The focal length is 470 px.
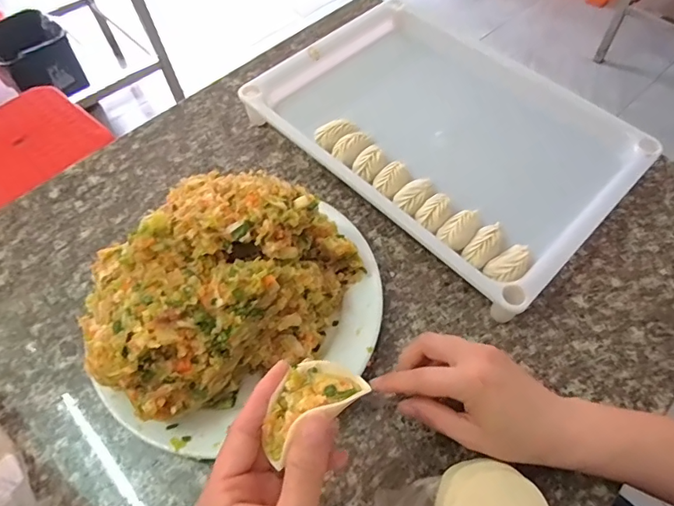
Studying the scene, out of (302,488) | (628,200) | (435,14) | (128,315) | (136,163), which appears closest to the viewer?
(302,488)

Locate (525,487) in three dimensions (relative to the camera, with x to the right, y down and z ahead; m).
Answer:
(0.128, 0.158, 0.310)

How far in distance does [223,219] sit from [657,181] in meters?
0.454

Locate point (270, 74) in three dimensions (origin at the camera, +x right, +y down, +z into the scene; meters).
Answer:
(-0.074, -0.203, 0.536)

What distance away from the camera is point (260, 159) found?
0.534 metres

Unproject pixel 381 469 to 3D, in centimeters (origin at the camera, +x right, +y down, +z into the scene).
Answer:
(3.5, 16.8, 36.3)

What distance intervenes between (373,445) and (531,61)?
1921 millimetres

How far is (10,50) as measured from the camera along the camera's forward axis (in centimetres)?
145.8

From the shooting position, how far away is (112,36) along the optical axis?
5.731ft

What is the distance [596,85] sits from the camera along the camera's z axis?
5.524 ft

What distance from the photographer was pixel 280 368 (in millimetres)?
272

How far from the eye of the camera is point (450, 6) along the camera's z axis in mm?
2027

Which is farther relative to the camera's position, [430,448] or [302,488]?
[430,448]

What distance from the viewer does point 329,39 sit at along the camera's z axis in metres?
0.562

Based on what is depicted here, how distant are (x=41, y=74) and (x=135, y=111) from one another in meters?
0.307

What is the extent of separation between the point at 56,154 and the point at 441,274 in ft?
2.734

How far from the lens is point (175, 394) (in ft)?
1.136

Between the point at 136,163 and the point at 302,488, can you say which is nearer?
the point at 302,488

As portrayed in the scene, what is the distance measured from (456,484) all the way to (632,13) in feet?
5.811

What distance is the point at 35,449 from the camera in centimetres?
38.9

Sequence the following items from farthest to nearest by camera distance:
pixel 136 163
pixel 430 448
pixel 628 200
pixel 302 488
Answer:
1. pixel 136 163
2. pixel 628 200
3. pixel 430 448
4. pixel 302 488

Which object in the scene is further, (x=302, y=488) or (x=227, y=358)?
(x=227, y=358)

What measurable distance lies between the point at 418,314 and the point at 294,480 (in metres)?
0.224
